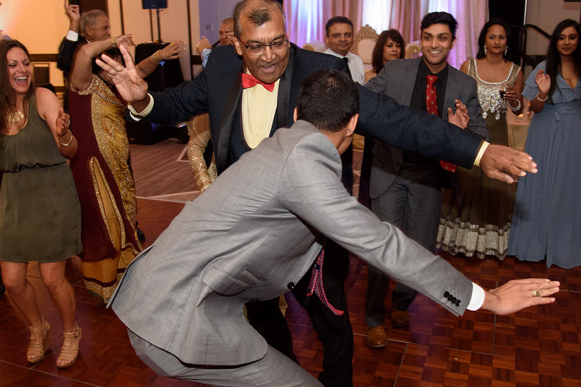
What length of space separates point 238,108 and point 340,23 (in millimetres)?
2267

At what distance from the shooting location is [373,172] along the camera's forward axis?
290 centimetres

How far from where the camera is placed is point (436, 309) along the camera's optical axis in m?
3.31

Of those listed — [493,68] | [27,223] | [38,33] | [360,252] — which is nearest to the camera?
[360,252]

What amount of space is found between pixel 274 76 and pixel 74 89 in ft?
5.50

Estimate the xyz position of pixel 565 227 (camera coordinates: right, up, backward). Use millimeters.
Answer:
(1850, -230, -3770)

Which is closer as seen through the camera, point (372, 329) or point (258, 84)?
point (258, 84)

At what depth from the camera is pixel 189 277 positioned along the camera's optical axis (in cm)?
145

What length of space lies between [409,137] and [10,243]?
1.91 m

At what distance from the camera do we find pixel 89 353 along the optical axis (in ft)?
9.55

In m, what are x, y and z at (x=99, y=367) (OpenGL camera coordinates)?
(-0.95, -0.86, -2.79)

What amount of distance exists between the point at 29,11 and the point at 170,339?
36.9 ft

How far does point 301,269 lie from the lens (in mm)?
1649

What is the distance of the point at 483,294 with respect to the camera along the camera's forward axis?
1.46 m

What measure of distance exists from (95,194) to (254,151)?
2.10m

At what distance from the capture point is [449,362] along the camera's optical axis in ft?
9.10

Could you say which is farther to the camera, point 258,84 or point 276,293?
point 258,84

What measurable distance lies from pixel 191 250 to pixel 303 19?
9038 millimetres

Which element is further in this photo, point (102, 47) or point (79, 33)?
point (79, 33)

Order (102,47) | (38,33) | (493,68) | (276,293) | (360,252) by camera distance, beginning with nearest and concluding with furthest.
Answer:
(360,252) < (276,293) < (102,47) < (493,68) < (38,33)

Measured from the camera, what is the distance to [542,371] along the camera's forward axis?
268cm

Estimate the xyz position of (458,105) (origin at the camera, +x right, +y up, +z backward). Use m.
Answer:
(0.71, 0.37, -2.35)

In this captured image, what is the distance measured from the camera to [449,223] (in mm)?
4047
